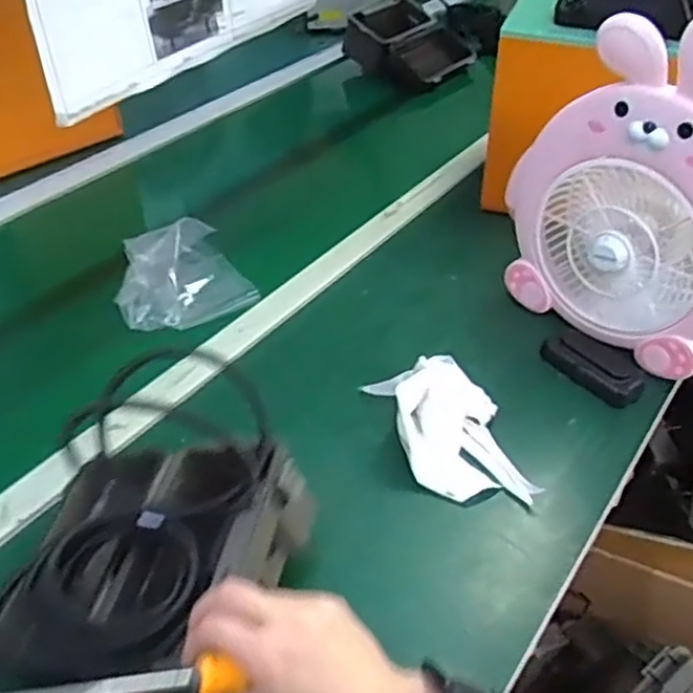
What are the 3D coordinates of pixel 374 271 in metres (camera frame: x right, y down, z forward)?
(0.034, -0.090, 0.874)

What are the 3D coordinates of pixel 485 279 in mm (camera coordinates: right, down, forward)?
(167, -80, 866)

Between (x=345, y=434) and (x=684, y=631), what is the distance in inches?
20.76

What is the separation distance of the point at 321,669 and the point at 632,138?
1.695 ft

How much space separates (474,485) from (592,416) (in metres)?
0.150

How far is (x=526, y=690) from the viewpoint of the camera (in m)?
0.822

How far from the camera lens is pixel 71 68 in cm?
55.2

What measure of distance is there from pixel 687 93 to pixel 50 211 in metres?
0.860

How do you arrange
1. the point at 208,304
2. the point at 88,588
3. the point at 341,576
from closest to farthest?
the point at 88,588
the point at 341,576
the point at 208,304

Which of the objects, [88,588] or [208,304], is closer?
[88,588]

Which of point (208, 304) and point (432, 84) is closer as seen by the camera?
point (208, 304)

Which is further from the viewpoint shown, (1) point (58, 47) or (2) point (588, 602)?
(2) point (588, 602)

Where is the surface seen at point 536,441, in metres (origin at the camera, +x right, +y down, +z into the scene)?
(0.181, 0.091, 0.687)

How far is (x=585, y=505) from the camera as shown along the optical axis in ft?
2.112

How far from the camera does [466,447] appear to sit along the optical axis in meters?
0.678

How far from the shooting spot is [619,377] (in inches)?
28.28

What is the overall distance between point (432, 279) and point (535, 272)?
0.441 feet

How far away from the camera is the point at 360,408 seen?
0.670 metres

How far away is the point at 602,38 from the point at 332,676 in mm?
576

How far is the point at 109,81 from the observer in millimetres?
582

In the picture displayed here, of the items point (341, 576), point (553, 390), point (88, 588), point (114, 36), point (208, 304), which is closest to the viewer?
point (88, 588)

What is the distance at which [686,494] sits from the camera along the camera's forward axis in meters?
0.900

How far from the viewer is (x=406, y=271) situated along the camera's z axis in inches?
34.91
